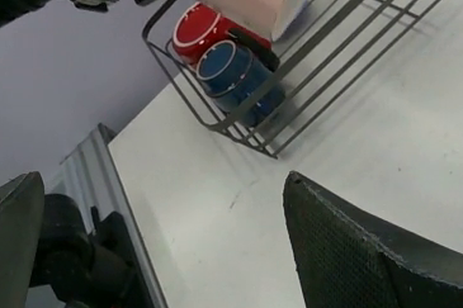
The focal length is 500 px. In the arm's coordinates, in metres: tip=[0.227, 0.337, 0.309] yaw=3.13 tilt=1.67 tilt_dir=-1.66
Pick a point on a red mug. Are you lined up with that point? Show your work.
Red mug: pixel (195, 33)
Spot straight below the gripper: below the picture
Gap right in the picture ~ -0.098 m
Gap up in the picture ~ 0.363 m
Picture right, in the arm's axes = (cos(yaw), sin(yaw)) = (cos(3.13), sin(3.13)) = (-1.000, 0.012)
Picture up, in the arm's axes = (-sin(yaw), cos(yaw)) = (-0.012, -1.000)
Move = gap right * picture right + gap up * picture up = -0.098 * (-1.000, 0.012) + 0.363 * (-0.012, -1.000) = (0.094, -0.364) m
New position = tip + move = (0.227, 0.337) + (0.094, -0.364) = (0.321, -0.027) m
Distance to move = sqrt(0.094**2 + (-0.364)**2) = 0.376 m
Lined up (within 0.02 m)? 0.376 >= 0.02, so no
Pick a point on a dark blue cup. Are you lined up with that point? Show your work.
Dark blue cup: pixel (237, 74)
Spot straight below the gripper: below the picture
Gap right in the picture ~ -0.066 m
Gap up in the picture ~ 0.285 m
Picture right, in the arm's axes = (cos(yaw), sin(yaw)) = (cos(3.13), sin(3.13)) = (-1.000, 0.012)
Picture up, in the arm's axes = (-sin(yaw), cos(yaw)) = (-0.012, -1.000)
Move = gap right * picture right + gap up * picture up = -0.066 * (-1.000, 0.012) + 0.285 * (-0.012, -1.000) = (0.063, -0.286) m
New position = tip + move = (0.227, 0.337) + (0.063, -0.286) = (0.290, 0.051) m
Distance to move = sqrt(0.063**2 + (-0.286)**2) = 0.293 m
Lined up (within 0.02 m)? 0.293 >= 0.02, so no
